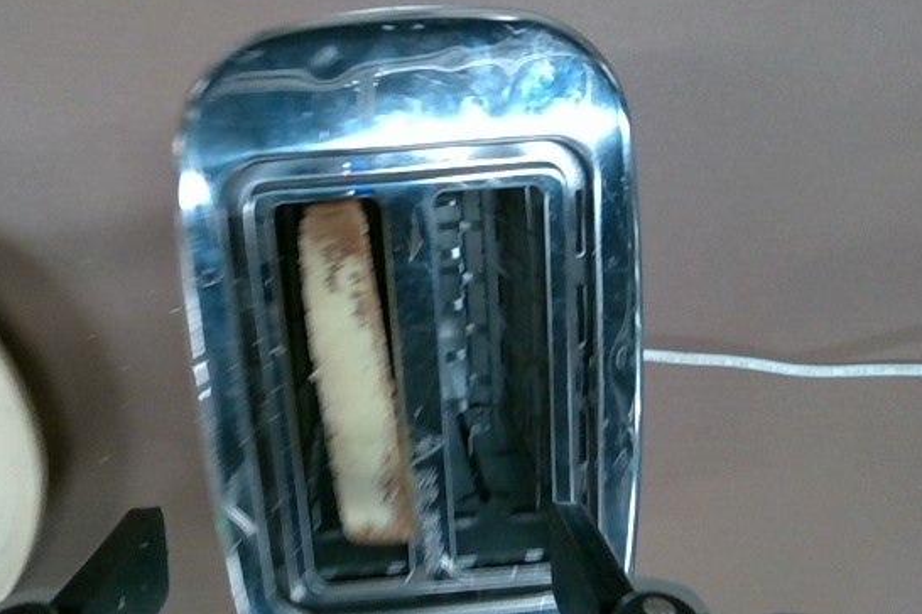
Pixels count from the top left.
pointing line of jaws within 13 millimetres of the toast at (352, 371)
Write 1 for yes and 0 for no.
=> 0
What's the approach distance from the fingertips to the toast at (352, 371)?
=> 33 millimetres
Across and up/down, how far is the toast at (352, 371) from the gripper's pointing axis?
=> 4 millimetres to the left, then 29 millimetres up
